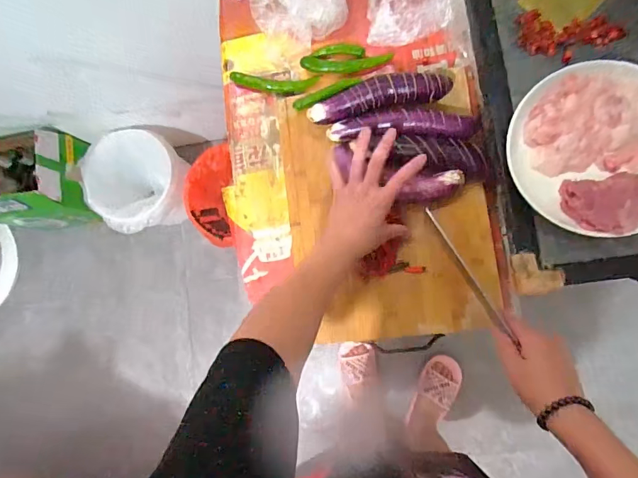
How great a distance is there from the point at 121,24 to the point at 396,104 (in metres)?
0.842

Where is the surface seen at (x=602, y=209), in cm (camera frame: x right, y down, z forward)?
(31.5, -3.3, 46.4)

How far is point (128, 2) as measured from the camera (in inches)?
41.09

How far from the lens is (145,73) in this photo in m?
1.171

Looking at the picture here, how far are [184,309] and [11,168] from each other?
68.6 cm

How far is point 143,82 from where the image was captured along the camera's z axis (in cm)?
118.1

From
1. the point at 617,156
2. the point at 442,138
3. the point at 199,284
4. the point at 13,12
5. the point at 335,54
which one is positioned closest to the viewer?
the point at 617,156

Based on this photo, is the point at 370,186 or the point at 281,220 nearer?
the point at 370,186

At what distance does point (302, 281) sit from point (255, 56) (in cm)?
42.6

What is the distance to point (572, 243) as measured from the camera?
0.490 meters

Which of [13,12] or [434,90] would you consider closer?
[434,90]

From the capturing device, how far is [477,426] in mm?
1278

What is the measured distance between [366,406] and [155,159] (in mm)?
1007

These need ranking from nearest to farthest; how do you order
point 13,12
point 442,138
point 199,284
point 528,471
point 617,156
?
point 617,156 → point 442,138 → point 13,12 → point 528,471 → point 199,284

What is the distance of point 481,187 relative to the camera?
0.612m

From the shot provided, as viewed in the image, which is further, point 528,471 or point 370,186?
point 528,471

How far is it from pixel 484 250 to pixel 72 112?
109.0 centimetres

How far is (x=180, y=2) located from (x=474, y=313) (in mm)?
1082

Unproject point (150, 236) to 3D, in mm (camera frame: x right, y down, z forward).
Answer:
(-573, -10, 1416)

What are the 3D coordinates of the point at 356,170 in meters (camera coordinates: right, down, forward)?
(0.051, -0.094, 0.571)

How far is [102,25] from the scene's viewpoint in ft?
3.393

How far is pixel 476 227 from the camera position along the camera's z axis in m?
0.622

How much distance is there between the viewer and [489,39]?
52.4 centimetres
